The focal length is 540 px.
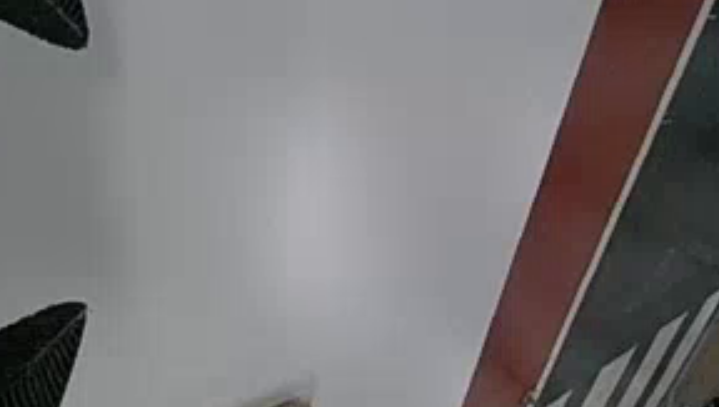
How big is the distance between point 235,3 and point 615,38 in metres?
2.270

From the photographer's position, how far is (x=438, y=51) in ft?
1.170

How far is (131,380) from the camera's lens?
0.324 meters

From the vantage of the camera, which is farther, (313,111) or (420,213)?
(420,213)

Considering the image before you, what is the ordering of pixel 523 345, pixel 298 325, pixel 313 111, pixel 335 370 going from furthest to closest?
pixel 523 345 → pixel 335 370 → pixel 298 325 → pixel 313 111

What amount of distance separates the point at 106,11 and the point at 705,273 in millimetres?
5479

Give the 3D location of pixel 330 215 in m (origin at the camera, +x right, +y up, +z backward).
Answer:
(-0.021, -0.008, -0.368)

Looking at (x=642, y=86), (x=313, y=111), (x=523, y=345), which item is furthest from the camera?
(x=523, y=345)

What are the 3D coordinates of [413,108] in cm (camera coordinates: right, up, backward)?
(3.5, 6.4, -36.9)

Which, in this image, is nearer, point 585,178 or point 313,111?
point 313,111

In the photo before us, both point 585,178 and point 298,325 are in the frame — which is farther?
point 585,178

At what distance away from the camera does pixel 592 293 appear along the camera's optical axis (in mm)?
3304

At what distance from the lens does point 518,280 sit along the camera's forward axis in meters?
2.675

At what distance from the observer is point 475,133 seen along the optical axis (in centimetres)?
42.8

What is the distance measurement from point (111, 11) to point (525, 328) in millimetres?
3041

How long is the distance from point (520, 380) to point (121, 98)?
342.6cm

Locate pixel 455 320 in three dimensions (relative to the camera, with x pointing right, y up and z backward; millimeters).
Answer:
(93, -116, -557)

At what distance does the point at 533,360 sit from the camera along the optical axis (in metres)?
3.306

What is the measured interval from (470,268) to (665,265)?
3997 mm

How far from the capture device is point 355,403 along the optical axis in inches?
20.18

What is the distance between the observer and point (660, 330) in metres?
4.732

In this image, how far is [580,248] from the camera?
2.951 metres

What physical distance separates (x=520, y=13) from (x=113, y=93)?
11.34 inches
